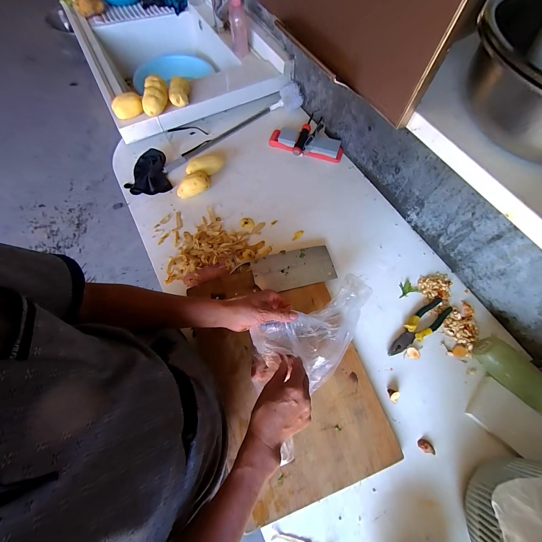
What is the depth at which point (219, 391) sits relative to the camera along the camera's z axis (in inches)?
20.11

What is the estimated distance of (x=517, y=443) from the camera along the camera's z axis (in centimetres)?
49.6

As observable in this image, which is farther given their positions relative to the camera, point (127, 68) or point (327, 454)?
point (127, 68)

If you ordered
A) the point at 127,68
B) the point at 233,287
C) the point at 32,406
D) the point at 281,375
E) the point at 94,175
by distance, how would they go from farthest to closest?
the point at 94,175
the point at 127,68
the point at 233,287
the point at 281,375
the point at 32,406

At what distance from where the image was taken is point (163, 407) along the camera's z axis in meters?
0.29

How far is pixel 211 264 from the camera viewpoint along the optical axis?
63.6cm

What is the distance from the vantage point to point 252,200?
0.73 m

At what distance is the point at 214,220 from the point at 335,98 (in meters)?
0.51

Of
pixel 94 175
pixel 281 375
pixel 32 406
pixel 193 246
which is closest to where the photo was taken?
pixel 32 406

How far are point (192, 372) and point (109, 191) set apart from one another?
184.2 cm

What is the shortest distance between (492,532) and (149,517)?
0.52m

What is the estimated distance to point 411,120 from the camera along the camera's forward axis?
255mm

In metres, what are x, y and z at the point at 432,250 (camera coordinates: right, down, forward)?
(0.448, -0.057, 0.671)

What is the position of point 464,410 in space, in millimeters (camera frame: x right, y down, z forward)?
(414, 297, 515)

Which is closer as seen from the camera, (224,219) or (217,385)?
(217,385)

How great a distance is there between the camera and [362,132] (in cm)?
70.0

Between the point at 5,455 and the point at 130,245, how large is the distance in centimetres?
163.2

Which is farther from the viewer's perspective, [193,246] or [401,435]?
[193,246]

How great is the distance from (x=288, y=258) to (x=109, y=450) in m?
0.49

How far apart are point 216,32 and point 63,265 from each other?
1198 millimetres

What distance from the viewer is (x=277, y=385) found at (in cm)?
40.2

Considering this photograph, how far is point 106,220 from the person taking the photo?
65.17 inches

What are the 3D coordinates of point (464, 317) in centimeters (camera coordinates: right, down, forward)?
(47.3, 11.4, 59.1)
